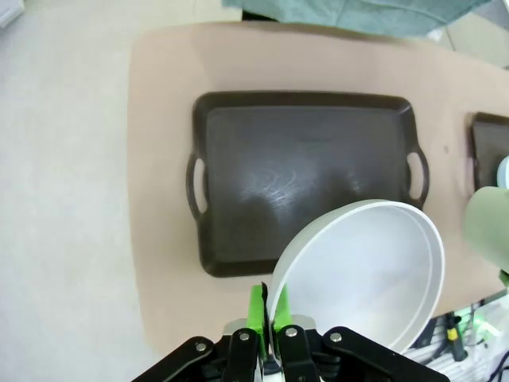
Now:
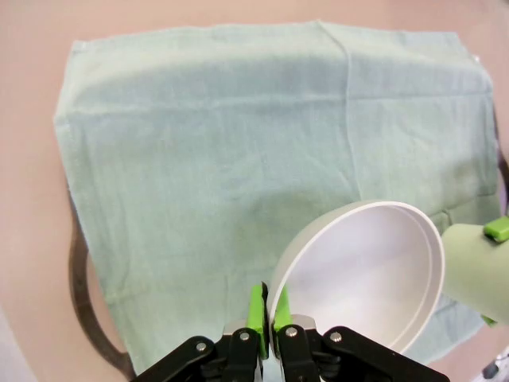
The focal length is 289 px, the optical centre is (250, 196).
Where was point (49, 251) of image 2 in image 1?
[155, 162]
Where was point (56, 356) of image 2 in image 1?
[140, 218]
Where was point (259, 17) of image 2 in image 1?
[259, 73]
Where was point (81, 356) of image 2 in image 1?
[154, 219]
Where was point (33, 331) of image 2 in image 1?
[132, 203]
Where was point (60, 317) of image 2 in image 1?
[151, 195]
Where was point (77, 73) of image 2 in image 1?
[179, 90]
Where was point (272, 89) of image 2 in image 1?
[261, 105]
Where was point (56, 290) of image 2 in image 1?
[153, 180]
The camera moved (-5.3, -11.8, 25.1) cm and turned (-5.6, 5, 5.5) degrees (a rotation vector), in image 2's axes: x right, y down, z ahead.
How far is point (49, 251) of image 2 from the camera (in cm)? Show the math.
In image 1: (155, 162)
Lens distortion: too large to triangulate
Depth ≈ 16.6 cm
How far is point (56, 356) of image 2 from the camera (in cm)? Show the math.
In image 1: (140, 218)
Lens distortion: too large to triangulate
Depth ≈ 17.1 cm
